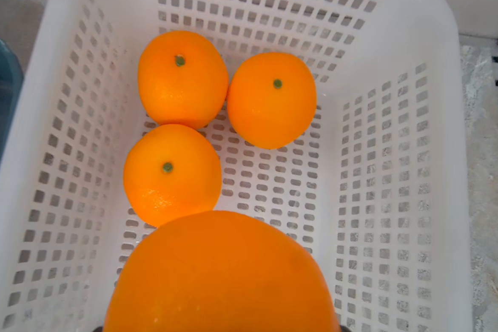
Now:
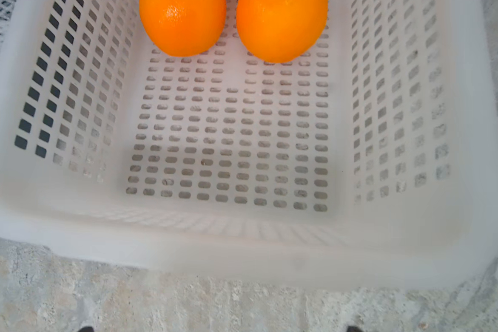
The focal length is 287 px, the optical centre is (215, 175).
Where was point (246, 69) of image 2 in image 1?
hidden
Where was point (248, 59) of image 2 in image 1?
hidden
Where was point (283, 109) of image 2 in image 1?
hidden
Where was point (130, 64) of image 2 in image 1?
[102, 223]
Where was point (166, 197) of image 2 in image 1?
out of view
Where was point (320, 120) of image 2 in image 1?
hidden
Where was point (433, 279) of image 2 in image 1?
out of view
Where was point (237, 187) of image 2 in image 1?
out of view
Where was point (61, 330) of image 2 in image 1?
out of view
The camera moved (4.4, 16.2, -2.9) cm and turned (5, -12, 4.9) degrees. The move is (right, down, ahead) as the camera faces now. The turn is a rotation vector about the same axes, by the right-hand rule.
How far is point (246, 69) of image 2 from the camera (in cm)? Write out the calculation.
In image 1: hidden, so can't triangulate
Depth ≈ 27.0 cm
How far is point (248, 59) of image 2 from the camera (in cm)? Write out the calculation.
In image 1: hidden, so can't triangulate
Depth ≈ 27.2 cm
